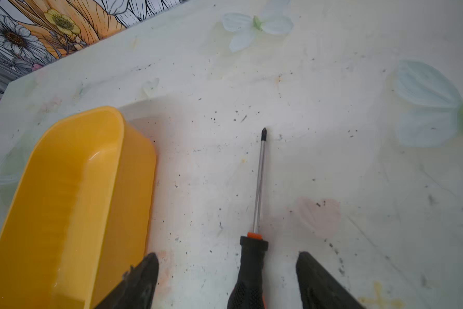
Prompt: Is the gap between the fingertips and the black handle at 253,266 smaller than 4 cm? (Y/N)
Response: N

